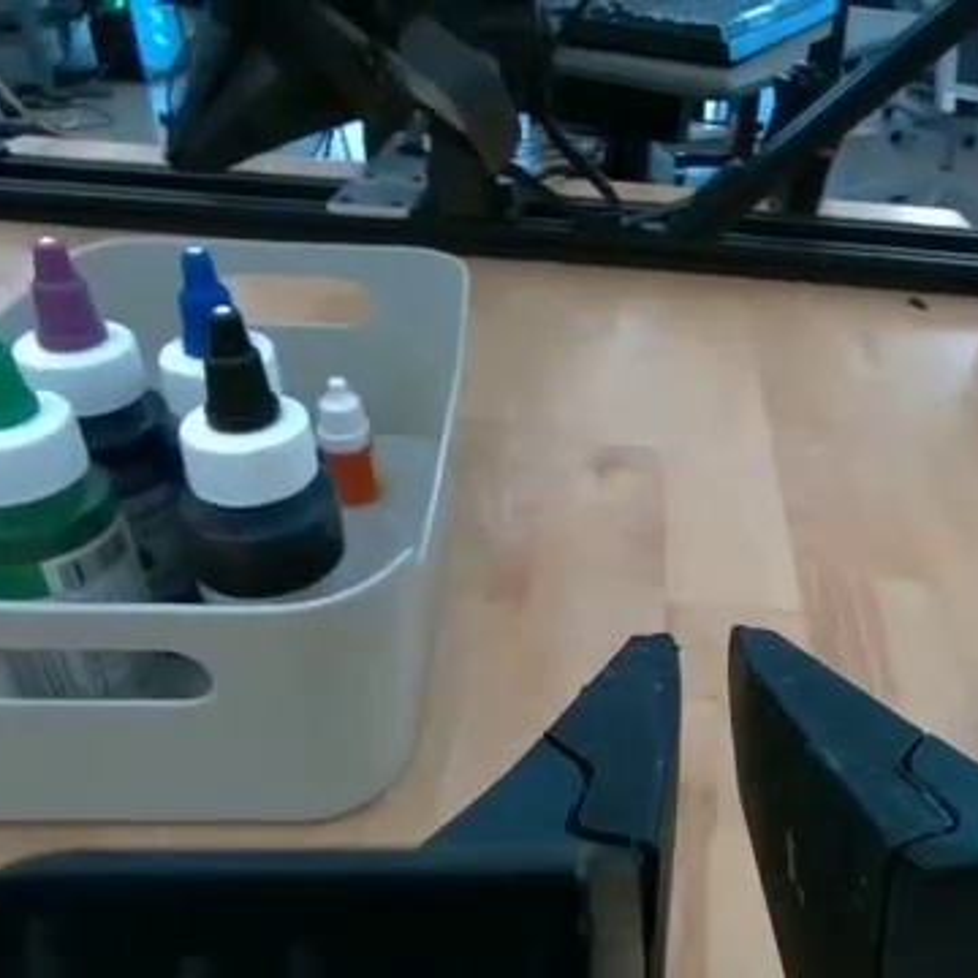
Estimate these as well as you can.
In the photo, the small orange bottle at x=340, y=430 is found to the left of the gripper.
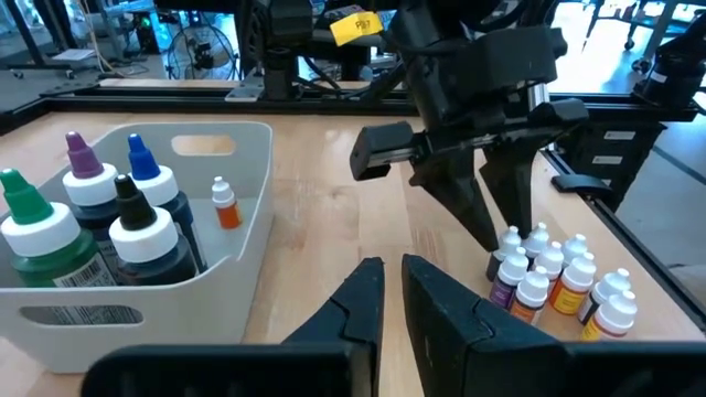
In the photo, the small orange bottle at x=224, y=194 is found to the left of the gripper.
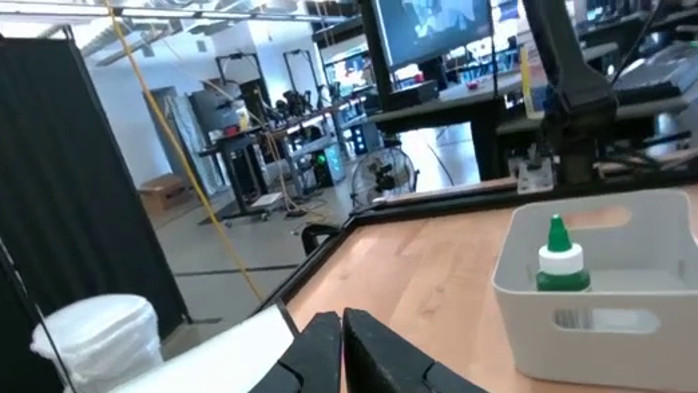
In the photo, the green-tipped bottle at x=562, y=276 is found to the right of the gripper.
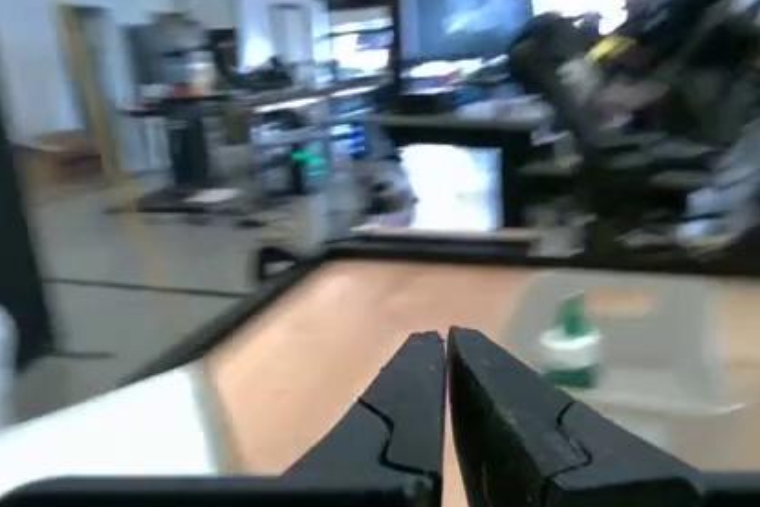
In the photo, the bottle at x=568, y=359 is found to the right of the gripper.
